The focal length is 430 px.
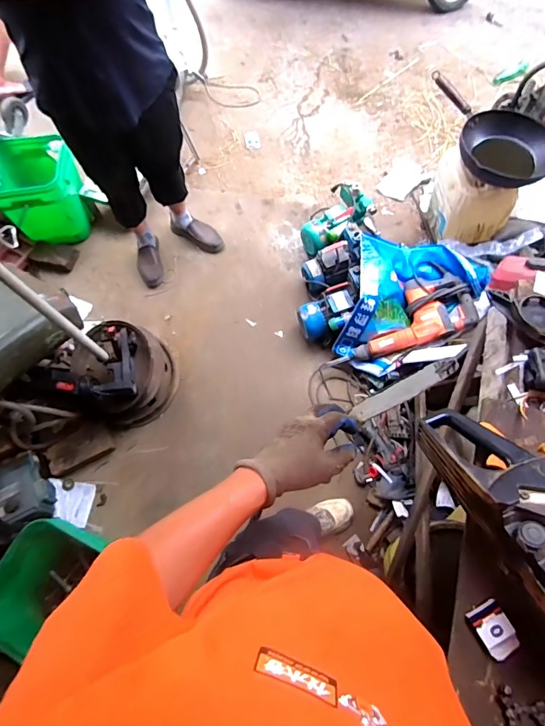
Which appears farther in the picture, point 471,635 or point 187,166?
point 187,166

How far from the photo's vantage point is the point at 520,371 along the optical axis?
74.4 cm

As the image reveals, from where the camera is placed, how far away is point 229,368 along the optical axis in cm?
165.0

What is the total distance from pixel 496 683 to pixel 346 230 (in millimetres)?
1454

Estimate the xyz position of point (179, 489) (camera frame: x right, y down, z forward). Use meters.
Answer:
(-0.336, 0.458, 1.556)

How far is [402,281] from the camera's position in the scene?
1566 mm

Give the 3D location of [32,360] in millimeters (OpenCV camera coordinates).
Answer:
(-710, -6, 1273)

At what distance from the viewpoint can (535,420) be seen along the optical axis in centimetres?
70.1

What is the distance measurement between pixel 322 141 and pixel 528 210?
3.638ft

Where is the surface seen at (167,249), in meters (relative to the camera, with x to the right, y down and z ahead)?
(-0.457, -0.492, 1.866)

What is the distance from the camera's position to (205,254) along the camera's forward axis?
1875mm

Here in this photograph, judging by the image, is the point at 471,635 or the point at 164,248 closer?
the point at 471,635

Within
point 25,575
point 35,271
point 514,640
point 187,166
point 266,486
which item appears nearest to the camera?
point 266,486

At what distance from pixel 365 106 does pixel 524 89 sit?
38.95 inches

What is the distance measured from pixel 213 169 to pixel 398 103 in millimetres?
1176

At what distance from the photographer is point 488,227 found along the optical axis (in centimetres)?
157.5

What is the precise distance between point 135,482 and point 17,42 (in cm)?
130.2

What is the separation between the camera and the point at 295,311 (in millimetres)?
1719

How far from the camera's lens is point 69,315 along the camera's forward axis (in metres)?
1.294

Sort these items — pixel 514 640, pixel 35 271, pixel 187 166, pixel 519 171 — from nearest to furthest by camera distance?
1. pixel 514 640
2. pixel 519 171
3. pixel 35 271
4. pixel 187 166

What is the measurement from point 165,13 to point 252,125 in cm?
64.8

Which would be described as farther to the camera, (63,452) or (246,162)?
(246,162)

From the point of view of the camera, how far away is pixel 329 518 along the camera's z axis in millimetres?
1376
